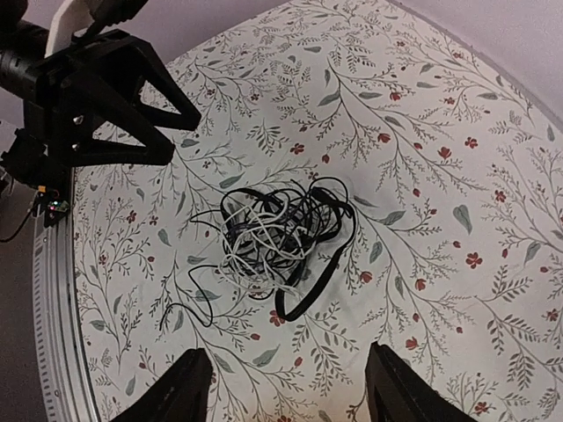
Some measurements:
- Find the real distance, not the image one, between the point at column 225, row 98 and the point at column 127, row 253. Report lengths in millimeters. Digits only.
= 275
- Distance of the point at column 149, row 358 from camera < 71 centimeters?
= yes
